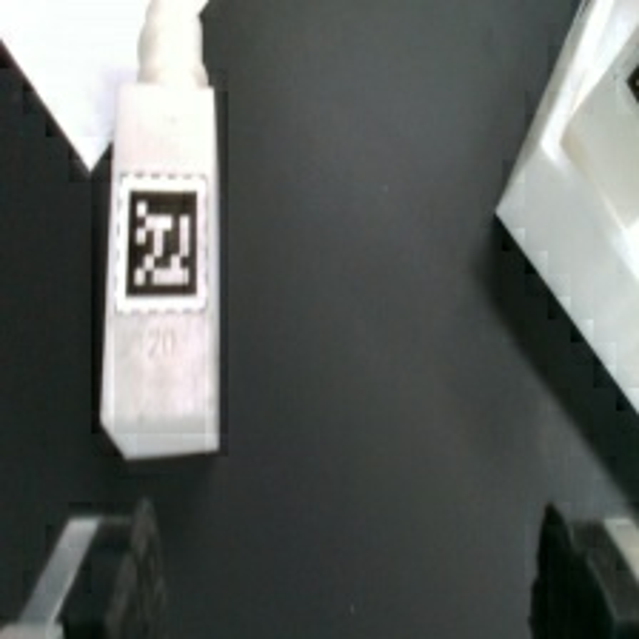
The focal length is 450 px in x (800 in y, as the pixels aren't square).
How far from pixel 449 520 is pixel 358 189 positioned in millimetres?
81

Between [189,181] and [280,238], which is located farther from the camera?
[280,238]

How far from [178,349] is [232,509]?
41 millimetres

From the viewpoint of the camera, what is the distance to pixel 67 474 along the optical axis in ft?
0.478

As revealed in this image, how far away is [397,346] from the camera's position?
0.175 m

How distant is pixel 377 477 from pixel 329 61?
0.331ft

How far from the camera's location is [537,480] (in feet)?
0.576

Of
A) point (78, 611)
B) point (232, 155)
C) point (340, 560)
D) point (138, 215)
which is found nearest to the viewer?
point (78, 611)

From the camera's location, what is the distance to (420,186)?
191 millimetres

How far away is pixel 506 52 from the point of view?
21.3cm

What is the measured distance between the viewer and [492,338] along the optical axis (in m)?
0.184

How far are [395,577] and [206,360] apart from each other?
0.079 metres

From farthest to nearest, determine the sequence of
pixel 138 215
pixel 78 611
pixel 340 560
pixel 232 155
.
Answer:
pixel 232 155 → pixel 340 560 → pixel 138 215 → pixel 78 611

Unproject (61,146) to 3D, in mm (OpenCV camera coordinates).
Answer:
(-96, -35, 166)

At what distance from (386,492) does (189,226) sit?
0.086 meters

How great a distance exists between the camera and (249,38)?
0.189 m

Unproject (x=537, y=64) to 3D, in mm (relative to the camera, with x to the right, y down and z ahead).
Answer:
(101, -67, 215)

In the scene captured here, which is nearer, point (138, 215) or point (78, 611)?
point (78, 611)

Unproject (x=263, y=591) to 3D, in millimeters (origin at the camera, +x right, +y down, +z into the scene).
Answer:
(-20, 52, 150)

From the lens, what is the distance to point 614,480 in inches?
7.13

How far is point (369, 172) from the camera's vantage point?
0.614 feet

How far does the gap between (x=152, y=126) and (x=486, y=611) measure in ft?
0.482

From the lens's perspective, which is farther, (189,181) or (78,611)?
(189,181)
